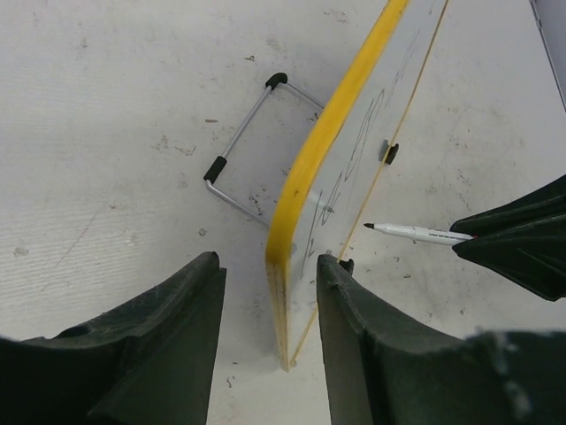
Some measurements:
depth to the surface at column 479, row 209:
534 mm.
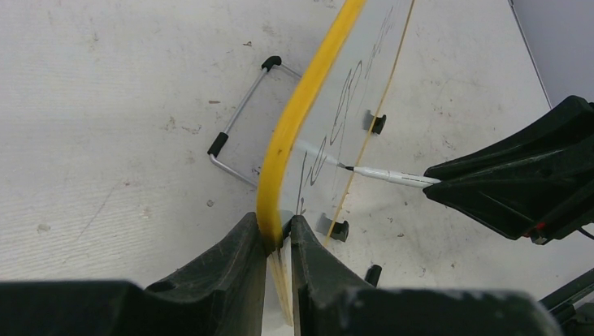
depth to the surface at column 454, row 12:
660 mm.
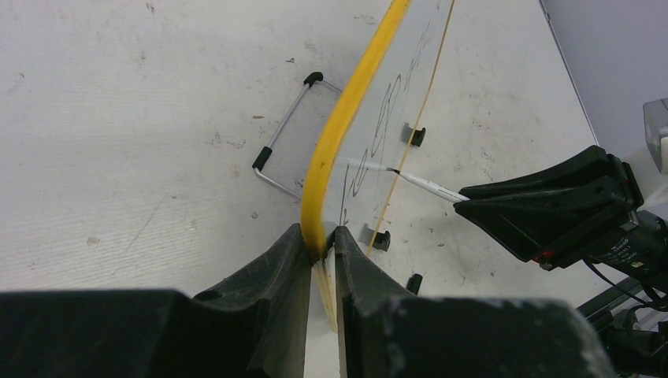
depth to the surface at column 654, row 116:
235 mm.
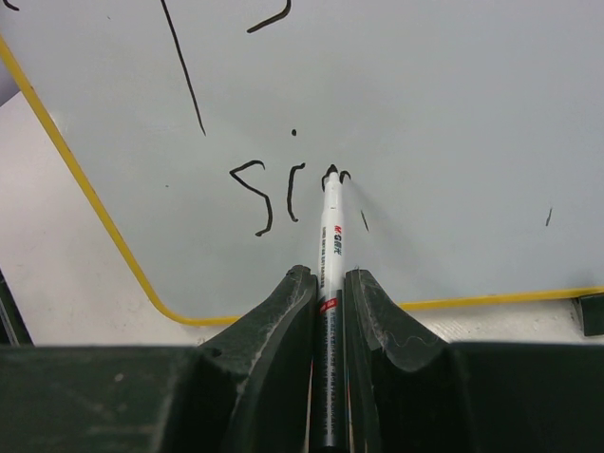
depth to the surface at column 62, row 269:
384 mm.
